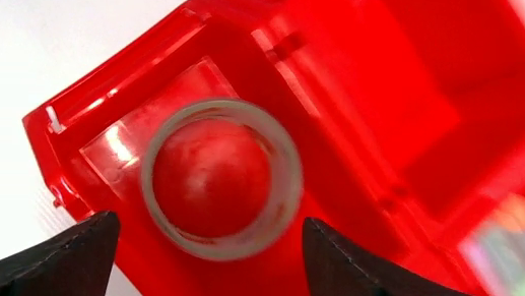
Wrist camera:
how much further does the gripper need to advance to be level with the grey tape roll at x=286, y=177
Looks like 2.4 in.

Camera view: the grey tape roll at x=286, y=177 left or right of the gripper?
I'm going with right.

